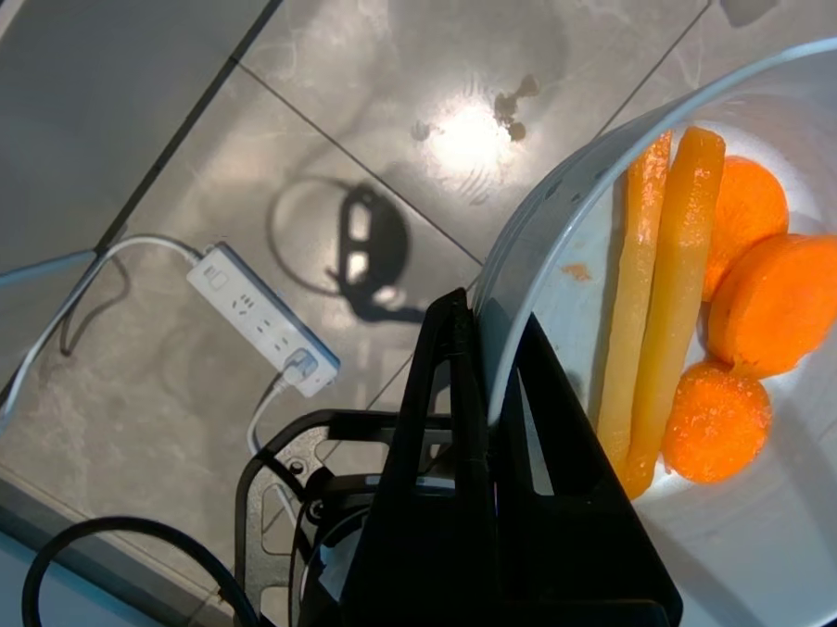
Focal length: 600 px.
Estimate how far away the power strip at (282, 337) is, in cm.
70.5
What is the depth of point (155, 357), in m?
0.758
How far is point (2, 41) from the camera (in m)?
0.292
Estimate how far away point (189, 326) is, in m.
0.750
